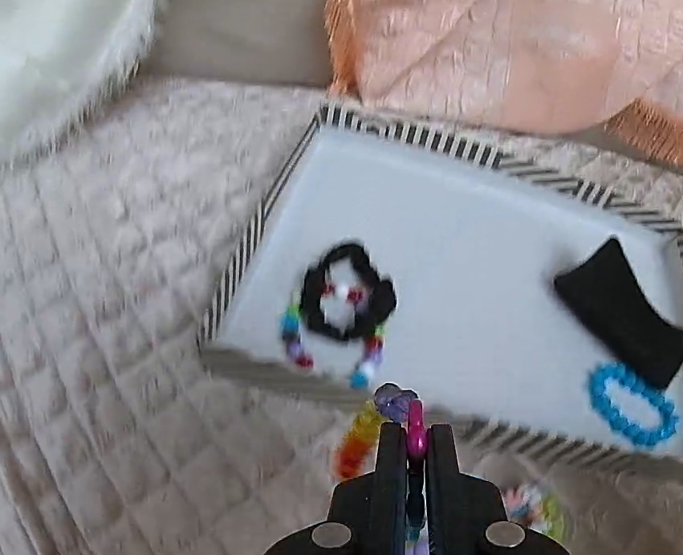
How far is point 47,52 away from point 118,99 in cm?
12.9

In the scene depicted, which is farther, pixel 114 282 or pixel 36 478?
pixel 114 282

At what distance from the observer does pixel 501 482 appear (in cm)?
24.6

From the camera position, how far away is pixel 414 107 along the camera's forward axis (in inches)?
18.14

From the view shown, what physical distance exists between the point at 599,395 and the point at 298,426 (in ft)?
0.619

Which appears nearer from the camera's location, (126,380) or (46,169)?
(126,380)

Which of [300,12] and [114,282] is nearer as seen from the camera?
[114,282]

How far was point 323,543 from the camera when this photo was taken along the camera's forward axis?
7.4cm

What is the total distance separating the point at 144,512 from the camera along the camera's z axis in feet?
0.717

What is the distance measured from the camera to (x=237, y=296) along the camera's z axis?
28.9cm

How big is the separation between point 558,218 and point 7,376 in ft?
1.395

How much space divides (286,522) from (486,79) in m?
0.413

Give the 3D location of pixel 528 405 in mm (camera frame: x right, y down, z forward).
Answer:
(112, 76, 276)

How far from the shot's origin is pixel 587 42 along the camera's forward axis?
38.4 centimetres

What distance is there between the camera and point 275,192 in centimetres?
32.3

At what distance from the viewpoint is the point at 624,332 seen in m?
0.289

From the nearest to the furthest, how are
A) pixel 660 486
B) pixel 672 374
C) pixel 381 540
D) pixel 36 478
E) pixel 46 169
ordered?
1. pixel 381 540
2. pixel 36 478
3. pixel 660 486
4. pixel 672 374
5. pixel 46 169

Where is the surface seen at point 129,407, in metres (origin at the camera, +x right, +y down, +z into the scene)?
(-0.122, 0.070, 0.256)

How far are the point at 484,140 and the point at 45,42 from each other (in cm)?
40.7

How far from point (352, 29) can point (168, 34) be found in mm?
207

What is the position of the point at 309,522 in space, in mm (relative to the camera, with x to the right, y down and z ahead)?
(-19, 121, 225)

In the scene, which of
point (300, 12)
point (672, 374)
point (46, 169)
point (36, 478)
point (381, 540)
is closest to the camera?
point (381, 540)

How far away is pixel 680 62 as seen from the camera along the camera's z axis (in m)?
0.369
